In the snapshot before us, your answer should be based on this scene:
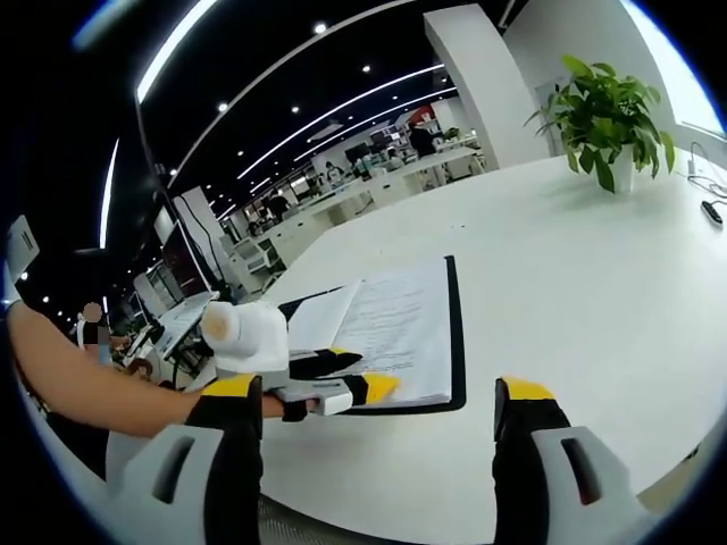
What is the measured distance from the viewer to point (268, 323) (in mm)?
176

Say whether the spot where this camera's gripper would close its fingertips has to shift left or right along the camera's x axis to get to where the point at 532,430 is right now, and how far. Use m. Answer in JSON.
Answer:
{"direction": "right", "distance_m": 0.052}

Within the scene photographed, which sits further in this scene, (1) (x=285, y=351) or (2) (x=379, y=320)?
(2) (x=379, y=320)

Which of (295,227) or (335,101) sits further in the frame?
(335,101)

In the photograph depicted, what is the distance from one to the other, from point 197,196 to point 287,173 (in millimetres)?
2476

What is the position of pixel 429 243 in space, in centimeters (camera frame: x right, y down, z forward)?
(13.5, -8.3, 55.6)

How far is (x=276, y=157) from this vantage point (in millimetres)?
5132

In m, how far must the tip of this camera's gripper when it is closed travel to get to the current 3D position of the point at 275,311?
0.11

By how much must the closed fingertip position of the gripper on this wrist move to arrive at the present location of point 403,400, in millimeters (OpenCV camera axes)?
(28, 65, 101)

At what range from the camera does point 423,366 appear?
0.833ft

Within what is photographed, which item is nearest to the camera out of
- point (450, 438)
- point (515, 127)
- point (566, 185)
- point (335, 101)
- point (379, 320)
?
point (450, 438)

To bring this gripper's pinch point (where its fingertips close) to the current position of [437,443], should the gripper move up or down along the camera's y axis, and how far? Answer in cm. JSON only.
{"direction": "down", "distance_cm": 9.0}

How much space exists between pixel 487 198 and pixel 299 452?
774mm

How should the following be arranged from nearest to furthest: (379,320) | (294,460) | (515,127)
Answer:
(294,460), (379,320), (515,127)

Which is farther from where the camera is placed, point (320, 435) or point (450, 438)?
point (320, 435)

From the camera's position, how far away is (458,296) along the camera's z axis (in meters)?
0.34

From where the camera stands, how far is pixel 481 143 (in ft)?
7.97

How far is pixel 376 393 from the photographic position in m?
0.23

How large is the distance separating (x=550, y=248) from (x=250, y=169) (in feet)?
20.59

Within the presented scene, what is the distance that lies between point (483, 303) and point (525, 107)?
2.87m

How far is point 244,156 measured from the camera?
431.1cm

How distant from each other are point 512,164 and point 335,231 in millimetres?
2272

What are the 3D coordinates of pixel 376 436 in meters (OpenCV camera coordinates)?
(0.004, 0.164, 0.210)

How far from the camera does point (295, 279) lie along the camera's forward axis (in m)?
0.79

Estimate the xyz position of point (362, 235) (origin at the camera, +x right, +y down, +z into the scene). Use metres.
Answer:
(-0.037, -0.158, 0.873)

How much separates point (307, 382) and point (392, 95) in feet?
22.71

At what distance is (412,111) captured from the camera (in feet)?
17.93
